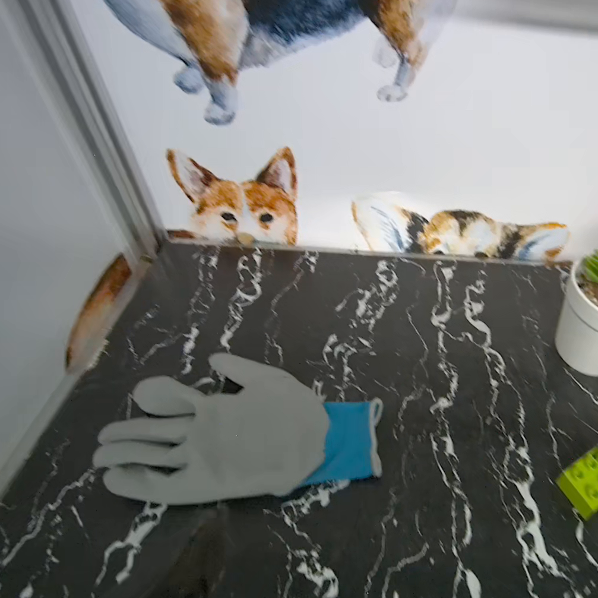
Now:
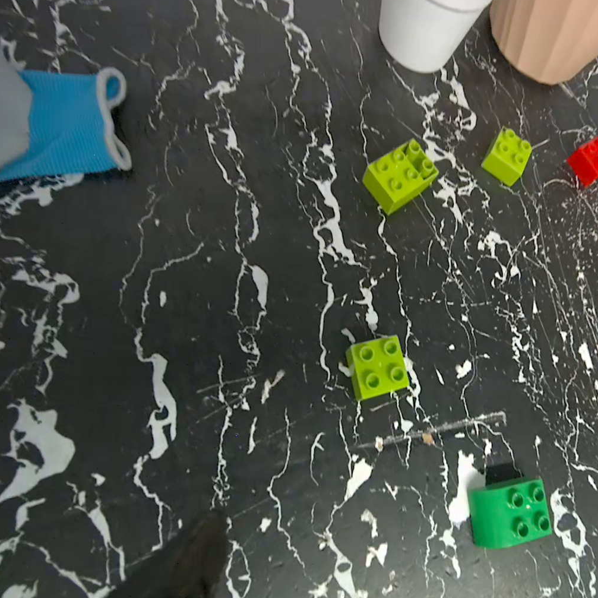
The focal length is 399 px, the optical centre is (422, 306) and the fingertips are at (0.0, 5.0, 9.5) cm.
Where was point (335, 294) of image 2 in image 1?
out of view
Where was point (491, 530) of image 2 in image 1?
out of view
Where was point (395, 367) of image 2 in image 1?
out of view
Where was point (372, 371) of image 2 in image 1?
out of view
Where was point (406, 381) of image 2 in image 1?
out of view
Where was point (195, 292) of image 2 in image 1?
[420, 595]
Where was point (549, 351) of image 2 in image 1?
out of view
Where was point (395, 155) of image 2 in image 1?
[588, 461]
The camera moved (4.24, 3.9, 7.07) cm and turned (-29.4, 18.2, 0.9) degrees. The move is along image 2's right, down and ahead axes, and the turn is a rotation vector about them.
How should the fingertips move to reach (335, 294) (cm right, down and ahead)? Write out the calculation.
In image 1: out of view, so can't triangulate
Depth ≈ 27.0 cm
Right of the camera = (x − centre x) × depth ÷ focal length = (335 − 422) × 27.0 ÷ 399 = -5.9 cm
Down from the camera = (y − centre y) × depth ÷ focal length = (294 − 306) × 27.0 ÷ 399 = -0.8 cm
From the fingertips = (right, down, depth) − fingertips = (-5.9, -0.8, 27.0) − (0.0, 5.0, 9.5) = (-5.9, -5.8, 17.5) cm
Is that point where the fingertips would close? no
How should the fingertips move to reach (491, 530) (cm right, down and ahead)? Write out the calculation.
In image 1: out of view, so can't triangulate
Depth ≈ 24.6 cm
Right of the camera ≈ 4.3 cm
Down from the camera ≈ 12.9 cm
From the fingertips = (right, down, depth) − fingertips = (4.3, 12.9, 24.6) − (0.0, 5.0, 9.5) = (4.3, 7.9, 15.1) cm
Is that point where the fingertips would close? no
